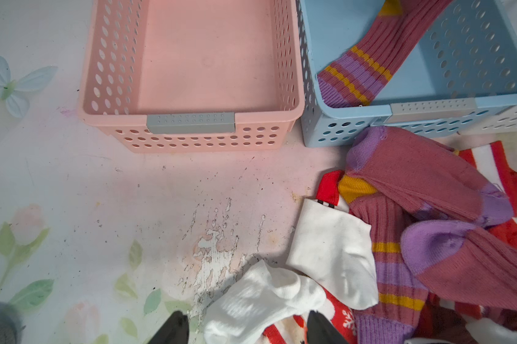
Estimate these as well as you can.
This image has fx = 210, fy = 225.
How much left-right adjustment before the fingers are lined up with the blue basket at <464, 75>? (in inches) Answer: Approximately 10.3 in to the right.
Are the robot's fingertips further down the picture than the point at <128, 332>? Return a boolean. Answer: False.
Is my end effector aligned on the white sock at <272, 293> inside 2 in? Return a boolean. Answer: False
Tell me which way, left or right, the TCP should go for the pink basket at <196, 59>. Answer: The pink basket at <196, 59>? left.
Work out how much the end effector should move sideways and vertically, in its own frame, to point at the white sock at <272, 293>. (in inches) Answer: The sideways and vertical offset from the gripper's axis to the white sock at <272, 293> is 0.9 in to the right and 3.2 in down.
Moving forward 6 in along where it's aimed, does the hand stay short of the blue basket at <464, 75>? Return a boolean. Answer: True
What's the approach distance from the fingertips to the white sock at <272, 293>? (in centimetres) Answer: That'd be 7.6 cm.
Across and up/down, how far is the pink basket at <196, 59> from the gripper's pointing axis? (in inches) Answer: Shift 3.0 in to the left and 4.7 in up.
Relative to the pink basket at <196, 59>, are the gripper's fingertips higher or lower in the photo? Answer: In the photo, the gripper's fingertips appear lower than the pink basket at <196, 59>.
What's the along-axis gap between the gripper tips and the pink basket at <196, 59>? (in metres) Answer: Something like 0.290 m.
